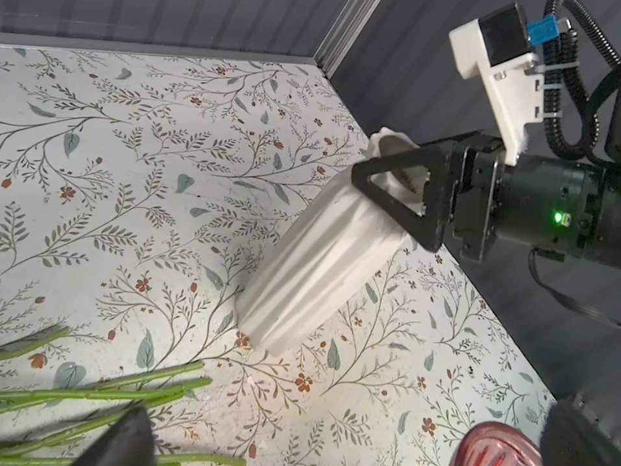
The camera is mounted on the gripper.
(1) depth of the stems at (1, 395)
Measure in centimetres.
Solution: Approx. 33.9 centimetres
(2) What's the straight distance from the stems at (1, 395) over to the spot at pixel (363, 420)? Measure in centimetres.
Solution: Approx. 31.5 centimetres
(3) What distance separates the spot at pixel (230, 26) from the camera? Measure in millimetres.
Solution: Approx. 697 millimetres
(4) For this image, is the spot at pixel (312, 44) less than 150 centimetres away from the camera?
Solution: Yes
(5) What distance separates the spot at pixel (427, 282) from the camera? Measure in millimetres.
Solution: Approx. 647 millimetres
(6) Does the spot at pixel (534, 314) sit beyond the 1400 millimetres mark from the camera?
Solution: No
